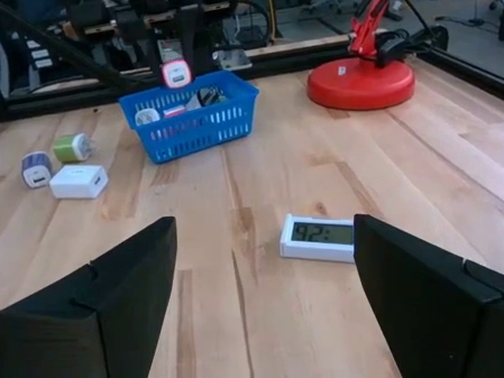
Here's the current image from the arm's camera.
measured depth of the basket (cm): 42
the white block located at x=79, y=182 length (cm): 6
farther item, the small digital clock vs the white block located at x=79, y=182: white block
